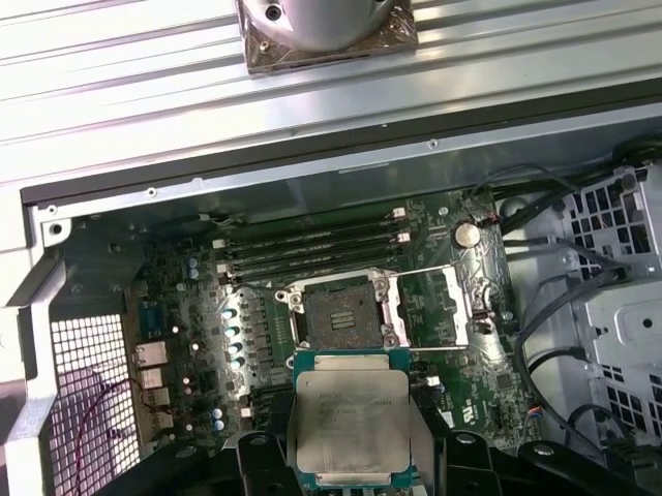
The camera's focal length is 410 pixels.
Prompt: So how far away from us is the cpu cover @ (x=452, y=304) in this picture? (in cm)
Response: 33.7 cm

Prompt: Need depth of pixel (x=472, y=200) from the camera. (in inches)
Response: 13.4 in

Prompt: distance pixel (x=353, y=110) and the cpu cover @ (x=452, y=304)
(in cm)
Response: 19.4 cm

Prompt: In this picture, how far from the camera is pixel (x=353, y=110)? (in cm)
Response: 37.5 cm

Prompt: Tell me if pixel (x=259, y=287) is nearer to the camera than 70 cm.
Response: yes

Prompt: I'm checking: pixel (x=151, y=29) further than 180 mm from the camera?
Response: yes

